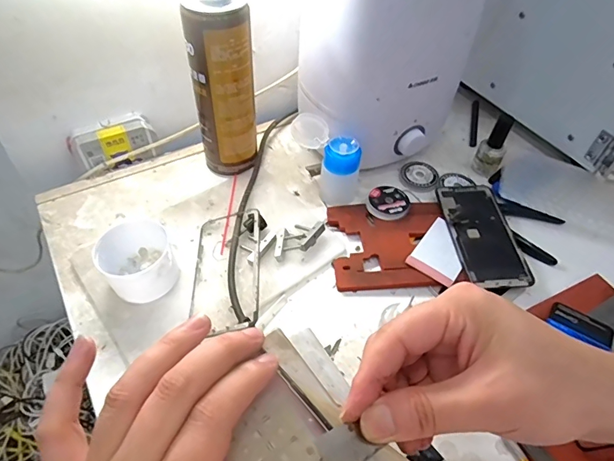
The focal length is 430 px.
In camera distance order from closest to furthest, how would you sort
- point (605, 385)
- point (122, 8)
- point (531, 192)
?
point (605, 385) < point (122, 8) < point (531, 192)

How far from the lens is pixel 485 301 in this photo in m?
0.21

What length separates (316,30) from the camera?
441mm

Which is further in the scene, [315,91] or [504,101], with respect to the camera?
[504,101]

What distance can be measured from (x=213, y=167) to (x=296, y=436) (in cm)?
37.5

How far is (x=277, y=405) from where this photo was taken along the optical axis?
208 millimetres

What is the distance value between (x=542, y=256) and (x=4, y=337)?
95.2cm

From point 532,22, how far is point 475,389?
1.623ft

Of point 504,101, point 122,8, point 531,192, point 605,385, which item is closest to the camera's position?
point 605,385

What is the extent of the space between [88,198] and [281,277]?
0.24 metres

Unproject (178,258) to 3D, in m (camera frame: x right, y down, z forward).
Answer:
(-0.129, 0.029, 0.431)

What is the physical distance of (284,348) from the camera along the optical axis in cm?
22.8

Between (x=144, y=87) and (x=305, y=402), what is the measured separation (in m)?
0.42

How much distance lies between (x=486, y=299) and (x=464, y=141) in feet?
1.38

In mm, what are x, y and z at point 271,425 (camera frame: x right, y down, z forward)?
(-17, 92, 204)

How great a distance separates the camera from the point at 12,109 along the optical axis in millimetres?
443

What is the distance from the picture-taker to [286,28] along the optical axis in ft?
1.68

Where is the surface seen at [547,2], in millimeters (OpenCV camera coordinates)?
(276, -260, 491)

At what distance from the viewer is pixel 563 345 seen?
198 millimetres

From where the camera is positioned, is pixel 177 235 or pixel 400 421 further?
pixel 177 235

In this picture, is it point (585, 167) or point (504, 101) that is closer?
point (585, 167)

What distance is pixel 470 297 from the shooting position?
210mm

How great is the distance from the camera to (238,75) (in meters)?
0.43
